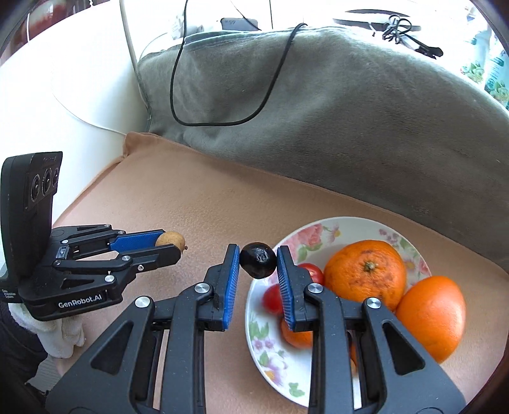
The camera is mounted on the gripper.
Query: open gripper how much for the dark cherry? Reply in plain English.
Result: Maybe 2.3 centimetres.
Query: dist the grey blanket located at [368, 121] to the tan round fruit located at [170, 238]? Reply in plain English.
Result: Estimated: 20.0 centimetres.
